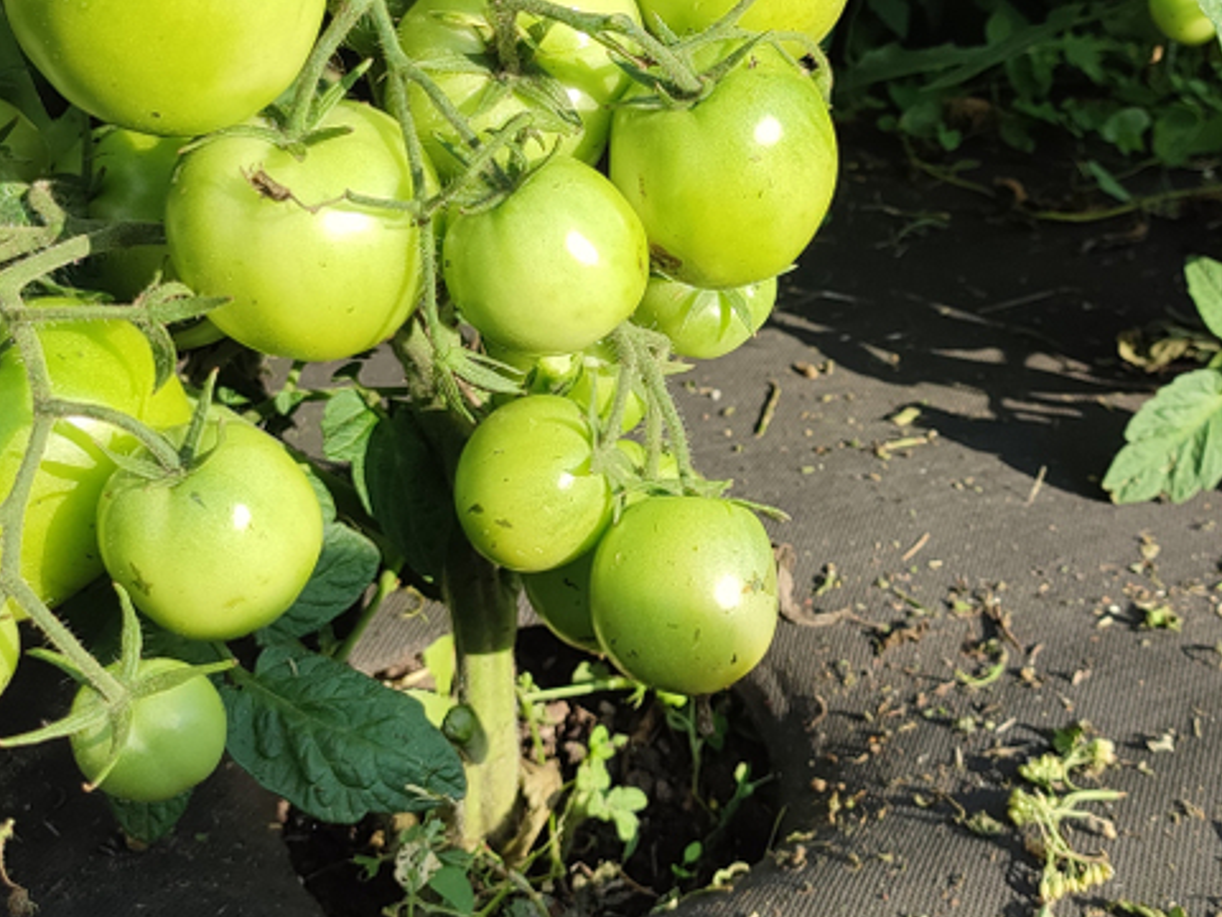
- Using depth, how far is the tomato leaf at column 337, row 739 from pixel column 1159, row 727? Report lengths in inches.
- 12.8 inches.
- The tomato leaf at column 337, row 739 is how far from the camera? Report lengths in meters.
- 0.688 meters.
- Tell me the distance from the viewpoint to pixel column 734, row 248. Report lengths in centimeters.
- 63.0 centimeters.
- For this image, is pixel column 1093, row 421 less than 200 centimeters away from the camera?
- Yes.
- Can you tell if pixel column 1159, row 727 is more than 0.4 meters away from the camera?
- Yes.
